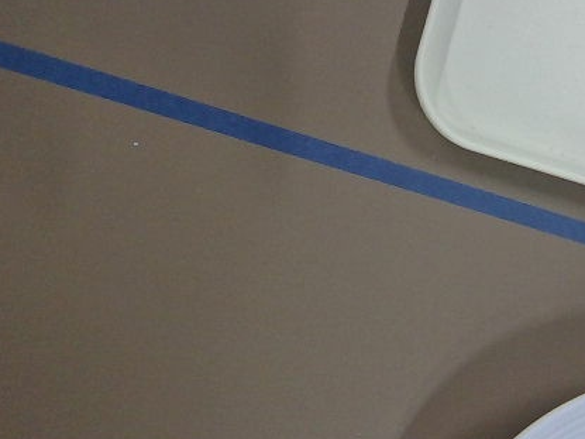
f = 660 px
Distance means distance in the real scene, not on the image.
How much is the distance from pixel column 481, row 404 to pixel column 386, row 43? Roughly is fine. Say it as you would aloud. One hundred sixty-eight millimetres.
Let me check the distance from pixel column 83, row 411 to pixel column 557, row 28. Roughly is fine. Say it as you would aloud. Two hundred sixty-four millimetres.
Could you check if pixel column 508, row 119 is closer to the camera than 100 millimetres? True or false? False.
Not the pixel distance, the real one: how far is pixel column 293, row 48 from pixel column 26, row 278? Roughly is fine. Say it as you would aloud. One hundred forty-five millimetres.
Camera-to-pixel column 83, row 411 range? Roughly is fine. Say it as you would aloud. Two hundred eighty millimetres.
Can you tell how far pixel column 386, row 43 is from the camera? Roughly is fine. Say it as you would aloud. Two hundred eighty-four millimetres.
Check whether the distance from the camera to pixel column 481, row 404 exceeds 200 millimetres. True or false? True.
